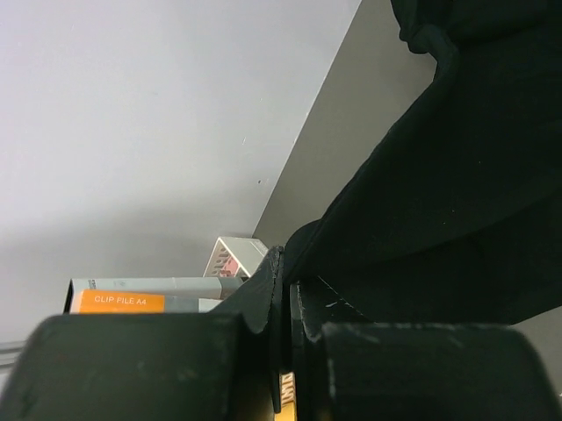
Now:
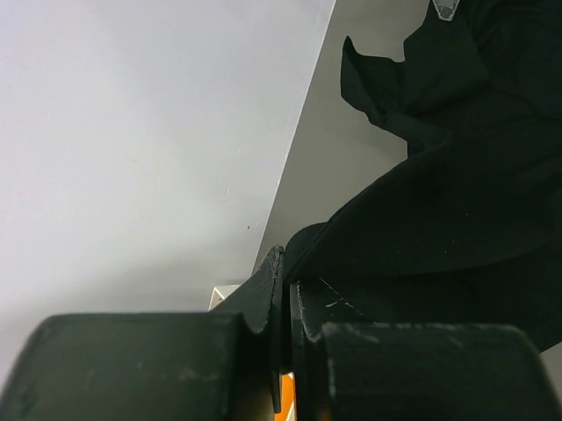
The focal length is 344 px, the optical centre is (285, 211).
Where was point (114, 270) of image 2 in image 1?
[121, 207]
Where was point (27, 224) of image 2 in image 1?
[37, 146]
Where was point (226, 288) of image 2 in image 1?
[230, 238]
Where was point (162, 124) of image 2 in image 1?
[187, 59]
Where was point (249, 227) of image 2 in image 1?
[260, 182]
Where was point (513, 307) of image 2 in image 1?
[532, 283]
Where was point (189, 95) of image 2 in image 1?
[219, 30]
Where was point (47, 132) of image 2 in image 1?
[67, 48]
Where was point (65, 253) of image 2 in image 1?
[73, 181]
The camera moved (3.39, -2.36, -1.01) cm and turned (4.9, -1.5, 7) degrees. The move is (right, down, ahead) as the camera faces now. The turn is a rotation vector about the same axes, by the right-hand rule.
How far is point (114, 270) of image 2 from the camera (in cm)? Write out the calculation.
Same point in image 1: (121, 207)
Lens distortion: small
Without the rotation = (121, 207) rotated by (-4.9, 1.5, -7) degrees = (134, 256)
Disparity in x = 134 - 114 = 20 px
Pixels from centre = 134 - 285 = -151 px
Depth = (focal length × move right - pixels from centre × move ahead) / disparity = (344 × 3.39 - (-151) × (-1.01)) / 20 = (1166.16 - 152.51) / 20 = 1013.65 / 20 = 50.7 cm
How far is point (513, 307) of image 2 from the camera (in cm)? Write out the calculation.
Same point in image 1: (532, 283)
Lens distortion: small
Without the rotation = (532, 283) rotated by (-4.9, 1.5, -7) degrees = (560, 283)
Disparity in x = 560 - 513 = 47 px
Pixels from centre = 560 - 285 = 275 px
Depth = (focal length × move right - pixels from centre × move ahead) / disparity = (344 × 3.39 - 275 × (-1.01)) / 47 = (1166.16 - (-277.75)) / 47 = 1443.91 / 47 = 30.7 cm
